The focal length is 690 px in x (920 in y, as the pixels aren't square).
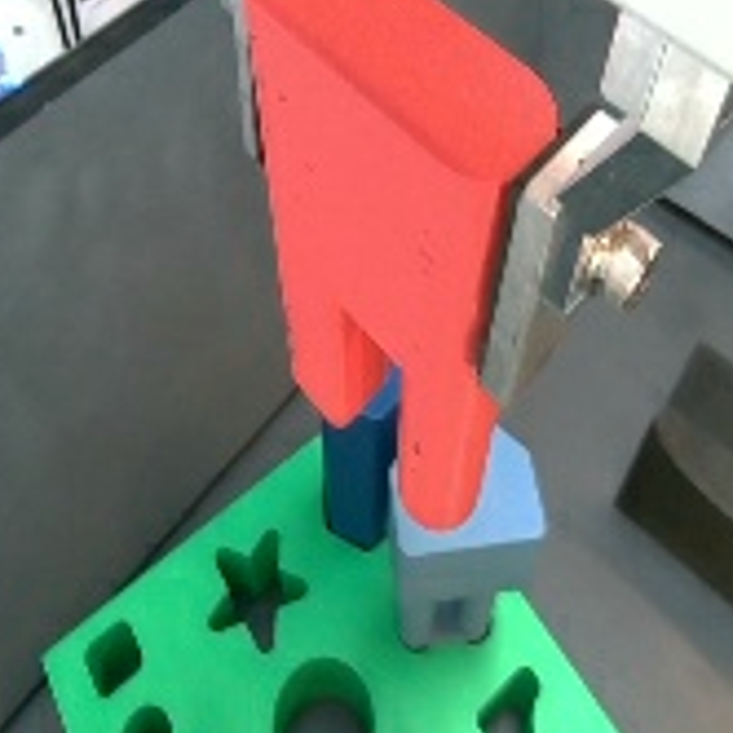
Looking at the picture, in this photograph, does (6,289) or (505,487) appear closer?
(505,487)

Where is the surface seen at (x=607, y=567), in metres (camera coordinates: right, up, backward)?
(0.155, -0.097, -0.449)

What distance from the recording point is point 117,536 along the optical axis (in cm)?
42.9

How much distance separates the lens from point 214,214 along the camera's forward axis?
0.47 metres

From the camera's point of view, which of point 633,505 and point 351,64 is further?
point 633,505

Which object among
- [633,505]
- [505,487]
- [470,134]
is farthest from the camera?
[633,505]

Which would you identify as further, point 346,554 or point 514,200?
point 346,554

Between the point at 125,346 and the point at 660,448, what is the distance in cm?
33.2

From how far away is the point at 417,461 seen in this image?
0.18m

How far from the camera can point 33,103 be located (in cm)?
41.2

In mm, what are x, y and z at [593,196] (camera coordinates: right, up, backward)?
(34, 19, -104)

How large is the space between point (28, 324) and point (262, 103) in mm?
306

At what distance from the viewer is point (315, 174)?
0.476ft

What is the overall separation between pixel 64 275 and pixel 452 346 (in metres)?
0.34

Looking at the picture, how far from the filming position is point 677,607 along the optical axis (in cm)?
43.8

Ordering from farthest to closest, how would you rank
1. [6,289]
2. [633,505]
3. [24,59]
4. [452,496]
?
[24,59] → [633,505] → [6,289] → [452,496]

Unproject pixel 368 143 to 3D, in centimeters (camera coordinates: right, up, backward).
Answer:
(0.0, 3.0, -12.6)

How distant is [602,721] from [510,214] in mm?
300

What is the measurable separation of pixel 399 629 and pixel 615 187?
296 millimetres

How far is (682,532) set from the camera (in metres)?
0.44

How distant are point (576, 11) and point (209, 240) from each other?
38.5 centimetres

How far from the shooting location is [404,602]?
324 mm

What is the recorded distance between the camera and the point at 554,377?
0.52 meters
